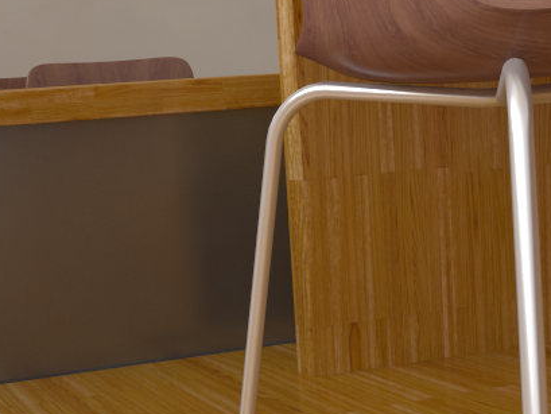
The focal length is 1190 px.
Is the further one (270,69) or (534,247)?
(270,69)

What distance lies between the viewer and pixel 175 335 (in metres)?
1.77

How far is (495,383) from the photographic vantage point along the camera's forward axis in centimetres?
150

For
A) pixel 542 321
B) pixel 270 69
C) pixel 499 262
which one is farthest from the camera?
pixel 270 69

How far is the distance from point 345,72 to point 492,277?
0.91 meters

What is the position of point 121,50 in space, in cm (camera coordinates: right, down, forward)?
(-166, -169, 1294)

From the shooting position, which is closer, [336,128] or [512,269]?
[336,128]

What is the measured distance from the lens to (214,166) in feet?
5.85

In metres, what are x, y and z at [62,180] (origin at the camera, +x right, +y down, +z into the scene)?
(-0.30, -0.04, 1.69)

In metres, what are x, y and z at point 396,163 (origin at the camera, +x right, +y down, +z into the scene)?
(0.16, -0.06, 1.62)

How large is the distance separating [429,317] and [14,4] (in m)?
11.4

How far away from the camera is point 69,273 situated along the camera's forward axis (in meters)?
1.70

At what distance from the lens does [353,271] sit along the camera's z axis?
1602mm

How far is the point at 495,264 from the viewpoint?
1.69 m

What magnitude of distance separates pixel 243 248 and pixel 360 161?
0.29 m

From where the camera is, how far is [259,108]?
181 cm

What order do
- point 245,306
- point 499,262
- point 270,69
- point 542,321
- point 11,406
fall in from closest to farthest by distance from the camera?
point 542,321, point 11,406, point 499,262, point 245,306, point 270,69

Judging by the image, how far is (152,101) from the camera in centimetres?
173

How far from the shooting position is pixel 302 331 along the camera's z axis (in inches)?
63.1

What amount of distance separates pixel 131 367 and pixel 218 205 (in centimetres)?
27

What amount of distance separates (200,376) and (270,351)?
0.59 feet

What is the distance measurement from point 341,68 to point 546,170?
37.6 inches

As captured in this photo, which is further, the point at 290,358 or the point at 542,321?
the point at 290,358
